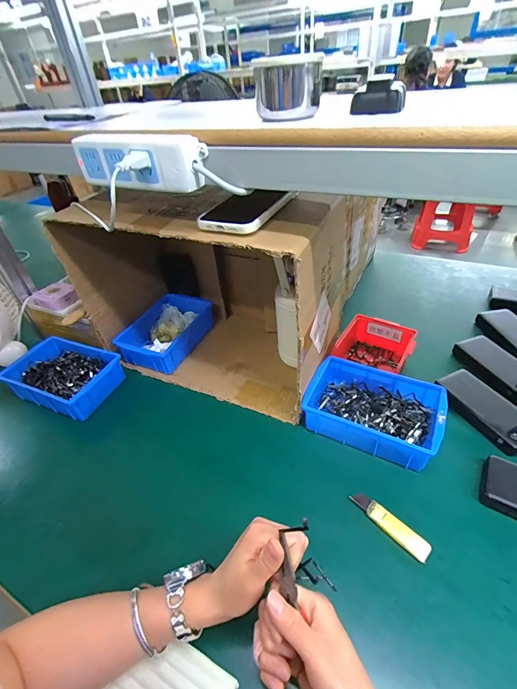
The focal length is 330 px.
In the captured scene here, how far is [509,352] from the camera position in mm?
656

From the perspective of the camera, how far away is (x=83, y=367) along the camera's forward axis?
668 millimetres

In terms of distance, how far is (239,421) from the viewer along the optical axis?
23.45 inches

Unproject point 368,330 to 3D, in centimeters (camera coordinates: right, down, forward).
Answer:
(23.0, -3.0, 69.3)

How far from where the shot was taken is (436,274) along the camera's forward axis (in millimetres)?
929

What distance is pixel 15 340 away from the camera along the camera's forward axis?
76.8 cm

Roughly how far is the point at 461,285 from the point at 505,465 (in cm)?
55.8

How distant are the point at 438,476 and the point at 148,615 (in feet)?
1.35

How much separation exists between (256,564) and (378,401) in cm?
34.2

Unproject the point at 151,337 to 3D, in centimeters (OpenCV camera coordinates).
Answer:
(-25.1, -1.7, 77.4)

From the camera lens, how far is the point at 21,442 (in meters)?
0.62

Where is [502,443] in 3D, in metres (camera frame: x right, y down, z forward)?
(0.371, 0.151, 0.504)

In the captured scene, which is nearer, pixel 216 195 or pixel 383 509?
pixel 383 509

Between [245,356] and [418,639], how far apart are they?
500mm

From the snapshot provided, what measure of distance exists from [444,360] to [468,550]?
0.37 meters

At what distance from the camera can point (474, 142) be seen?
0.26 metres

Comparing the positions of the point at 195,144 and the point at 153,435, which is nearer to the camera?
the point at 195,144

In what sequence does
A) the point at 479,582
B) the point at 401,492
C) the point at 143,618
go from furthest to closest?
1. the point at 401,492
2. the point at 479,582
3. the point at 143,618

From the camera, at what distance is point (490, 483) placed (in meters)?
0.46

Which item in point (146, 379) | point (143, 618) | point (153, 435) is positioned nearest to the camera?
point (143, 618)

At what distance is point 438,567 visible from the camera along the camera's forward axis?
0.40m

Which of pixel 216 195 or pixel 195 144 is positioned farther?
pixel 216 195

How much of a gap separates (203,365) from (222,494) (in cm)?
27.7
